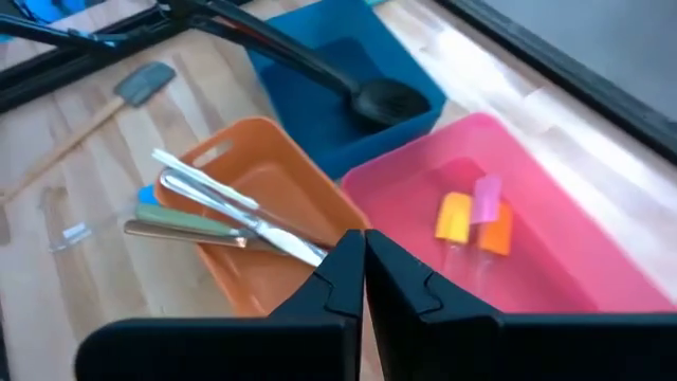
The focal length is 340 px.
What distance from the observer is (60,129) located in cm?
50.6

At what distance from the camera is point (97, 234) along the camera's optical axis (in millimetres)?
416

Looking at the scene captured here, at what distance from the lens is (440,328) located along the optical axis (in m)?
0.05

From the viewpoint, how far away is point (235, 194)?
0.36m

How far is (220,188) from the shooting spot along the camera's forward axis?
0.36m

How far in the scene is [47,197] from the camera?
448mm

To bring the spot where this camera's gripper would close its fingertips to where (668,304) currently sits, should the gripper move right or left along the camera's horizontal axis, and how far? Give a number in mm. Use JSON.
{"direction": "right", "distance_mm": 255}

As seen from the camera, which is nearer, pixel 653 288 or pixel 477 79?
pixel 653 288

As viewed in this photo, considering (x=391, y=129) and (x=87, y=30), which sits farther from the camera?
(x=87, y=30)

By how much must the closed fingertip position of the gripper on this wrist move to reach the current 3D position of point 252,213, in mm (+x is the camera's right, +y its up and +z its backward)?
(-99, -9, -252)

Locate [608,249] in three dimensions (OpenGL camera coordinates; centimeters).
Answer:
(24.4, -5.6, -30.5)

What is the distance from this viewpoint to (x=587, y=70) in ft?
1.52

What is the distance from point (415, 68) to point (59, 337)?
50.0 centimetres

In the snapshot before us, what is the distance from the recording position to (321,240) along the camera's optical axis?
379 millimetres

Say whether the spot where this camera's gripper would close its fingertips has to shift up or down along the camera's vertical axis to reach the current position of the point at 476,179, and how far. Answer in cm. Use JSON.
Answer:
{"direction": "up", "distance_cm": 2.8}

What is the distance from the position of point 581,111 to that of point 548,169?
10.9 centimetres

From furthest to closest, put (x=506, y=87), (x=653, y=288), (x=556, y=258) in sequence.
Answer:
(x=506, y=87) > (x=556, y=258) > (x=653, y=288)

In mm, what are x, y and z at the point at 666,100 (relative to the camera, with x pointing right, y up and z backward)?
(400, 105, -413)

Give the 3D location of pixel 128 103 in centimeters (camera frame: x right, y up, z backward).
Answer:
(-31.5, 12.7, -51.6)

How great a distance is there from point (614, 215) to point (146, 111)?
2.045 feet

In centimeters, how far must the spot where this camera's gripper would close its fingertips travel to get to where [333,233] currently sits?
27.9

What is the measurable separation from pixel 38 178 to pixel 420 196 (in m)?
0.51

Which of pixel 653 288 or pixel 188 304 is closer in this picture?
pixel 653 288

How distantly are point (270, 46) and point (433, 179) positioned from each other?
266 millimetres

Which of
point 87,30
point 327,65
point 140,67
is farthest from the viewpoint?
point 87,30

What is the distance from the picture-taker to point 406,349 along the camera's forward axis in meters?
0.07

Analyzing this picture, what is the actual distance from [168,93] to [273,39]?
202 mm
